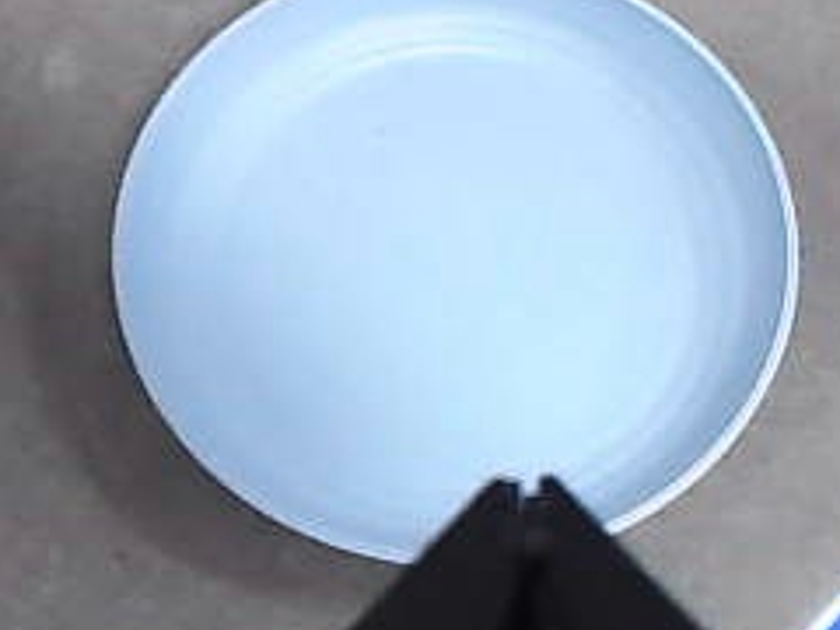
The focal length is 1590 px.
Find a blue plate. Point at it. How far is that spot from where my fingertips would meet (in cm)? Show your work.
Where the fingertips would meet: pixel (536, 591), depth ≈ 12.3 cm
Blue plate: pixel (453, 208), depth ≈ 48.4 cm
Ahead = object depth - fingertip depth = 48.4 - 12.3 = 36.1 cm
Right of the fingertips ≈ -2.2 cm
Down from the fingertips ≈ -3.0 cm
Total distance = √(ahead² + right² + down²) = √(36.1² + (-2.2)² + (-3.0)²) = 36.3 cm
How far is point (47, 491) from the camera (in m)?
0.449
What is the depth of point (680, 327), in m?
0.469
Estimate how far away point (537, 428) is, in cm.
45.4
